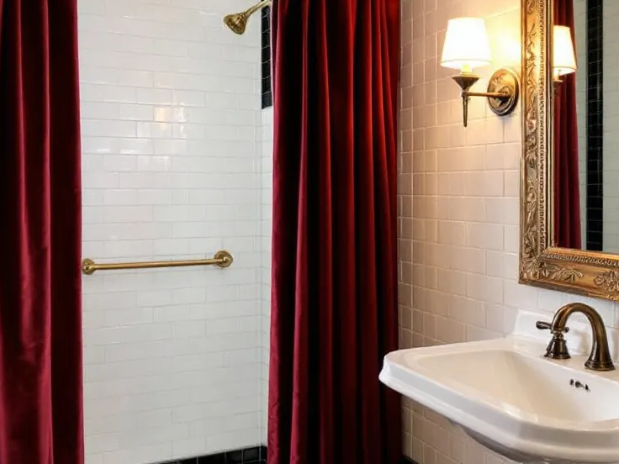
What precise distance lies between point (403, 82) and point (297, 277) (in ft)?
2.71

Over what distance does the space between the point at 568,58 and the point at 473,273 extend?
72cm

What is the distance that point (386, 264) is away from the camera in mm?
2452

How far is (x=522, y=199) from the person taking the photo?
2017 mm

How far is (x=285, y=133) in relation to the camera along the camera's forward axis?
234 cm

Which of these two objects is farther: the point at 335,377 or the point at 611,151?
the point at 335,377

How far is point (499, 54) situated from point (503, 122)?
0.21 meters

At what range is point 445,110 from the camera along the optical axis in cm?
234

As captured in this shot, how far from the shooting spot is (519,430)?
4.47ft

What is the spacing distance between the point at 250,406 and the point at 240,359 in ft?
0.73

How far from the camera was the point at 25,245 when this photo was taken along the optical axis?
77.5 inches

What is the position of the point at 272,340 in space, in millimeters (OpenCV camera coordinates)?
(-123, 364, 2360)

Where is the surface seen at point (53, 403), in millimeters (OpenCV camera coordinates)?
(-760, 507, 2084)

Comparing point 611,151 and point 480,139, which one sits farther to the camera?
point 480,139

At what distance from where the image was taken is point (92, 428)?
2845mm

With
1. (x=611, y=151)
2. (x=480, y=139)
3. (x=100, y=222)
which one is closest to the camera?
(x=611, y=151)

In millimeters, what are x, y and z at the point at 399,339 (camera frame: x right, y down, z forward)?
(330, 396, 2622)

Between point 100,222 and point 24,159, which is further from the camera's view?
point 100,222

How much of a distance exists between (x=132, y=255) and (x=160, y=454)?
0.85 metres

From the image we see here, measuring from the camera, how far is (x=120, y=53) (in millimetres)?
2850

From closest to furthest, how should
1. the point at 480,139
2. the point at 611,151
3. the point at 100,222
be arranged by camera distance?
the point at 611,151 < the point at 480,139 < the point at 100,222

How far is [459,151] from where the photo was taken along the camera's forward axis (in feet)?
7.48

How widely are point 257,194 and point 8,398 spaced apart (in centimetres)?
147
